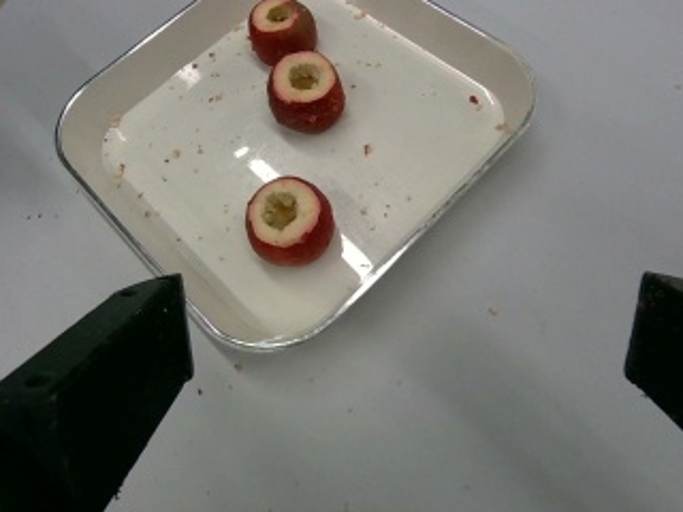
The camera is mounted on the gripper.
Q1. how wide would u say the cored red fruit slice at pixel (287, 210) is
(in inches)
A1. 1.1 inches

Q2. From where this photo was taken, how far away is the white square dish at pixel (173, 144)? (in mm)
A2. 196 millimetres

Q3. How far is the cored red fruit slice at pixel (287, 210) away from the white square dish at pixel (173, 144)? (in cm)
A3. 7.2 centimetres

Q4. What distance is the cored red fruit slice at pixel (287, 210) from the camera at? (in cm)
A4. 16.0 centimetres

